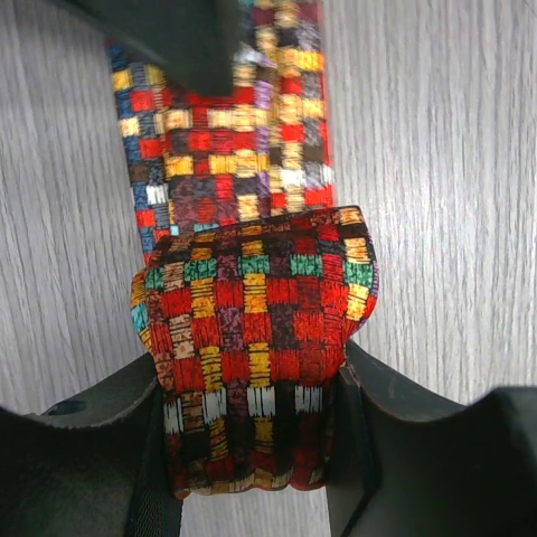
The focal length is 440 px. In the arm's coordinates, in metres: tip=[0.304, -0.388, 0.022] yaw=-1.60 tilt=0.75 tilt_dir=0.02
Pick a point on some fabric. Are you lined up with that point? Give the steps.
Fabric: pixel (248, 308)
Spot straight below the gripper: (260, 324)
Error right in the picture ~ 0.001 m
Error up in the picture ~ 0.017 m
Picture right, in the arm's axes = (cos(yaw), sin(yaw)) = (cos(-1.60), sin(-1.60)) = (-0.029, -1.000)
Picture up, in the arm's axes = (-sin(yaw), cos(yaw)) = (1.000, -0.029)
Move = error right * picture right + error up * picture up = 0.001 * (-0.029, -1.000) + 0.017 * (1.000, -0.029) = (0.017, -0.001) m
Goal = tip + move = (0.304, -0.388) + (0.017, -0.001) = (0.321, -0.389) m
Distance to move = sqrt(0.017**2 + (-0.001)**2) = 0.017 m
Lined up (within 0.02 m)? 0.017 < 0.02, so yes
